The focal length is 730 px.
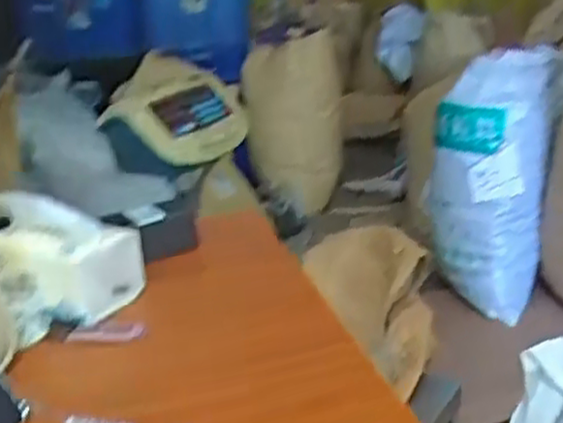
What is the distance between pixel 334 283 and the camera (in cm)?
142.9

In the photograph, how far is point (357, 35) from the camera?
109.66 inches

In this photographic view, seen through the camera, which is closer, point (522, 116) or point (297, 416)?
point (297, 416)

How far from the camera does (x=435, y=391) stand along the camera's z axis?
1.318m

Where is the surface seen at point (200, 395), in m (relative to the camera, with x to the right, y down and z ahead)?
(-0.063, 0.142, 0.569)

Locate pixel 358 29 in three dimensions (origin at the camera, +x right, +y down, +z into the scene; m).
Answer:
(0.290, -0.689, 2.771)

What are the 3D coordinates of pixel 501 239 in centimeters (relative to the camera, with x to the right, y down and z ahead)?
(49.9, 6.3, 164.8)

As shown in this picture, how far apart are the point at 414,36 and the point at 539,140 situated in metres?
1.375

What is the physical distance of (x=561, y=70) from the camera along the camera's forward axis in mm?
1558

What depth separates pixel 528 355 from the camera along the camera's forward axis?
0.763 metres

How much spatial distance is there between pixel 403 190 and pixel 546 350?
153.3 cm

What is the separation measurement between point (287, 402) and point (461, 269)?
1.185m

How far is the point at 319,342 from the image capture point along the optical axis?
0.619 meters

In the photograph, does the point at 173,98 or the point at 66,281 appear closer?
the point at 66,281

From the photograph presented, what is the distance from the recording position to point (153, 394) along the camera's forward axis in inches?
23.11

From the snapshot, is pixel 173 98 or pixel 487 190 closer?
pixel 173 98

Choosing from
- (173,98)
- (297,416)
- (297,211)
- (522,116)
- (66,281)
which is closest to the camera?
(297,416)

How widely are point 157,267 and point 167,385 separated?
7.84 inches

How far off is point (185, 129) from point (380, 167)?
1.607 metres

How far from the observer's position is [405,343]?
1.341 metres

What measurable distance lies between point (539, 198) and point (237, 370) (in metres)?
1.212

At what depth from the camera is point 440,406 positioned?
128.4 centimetres

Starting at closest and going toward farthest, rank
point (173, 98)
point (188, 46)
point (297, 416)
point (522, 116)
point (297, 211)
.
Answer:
point (297, 416) < point (173, 98) < point (522, 116) < point (188, 46) < point (297, 211)
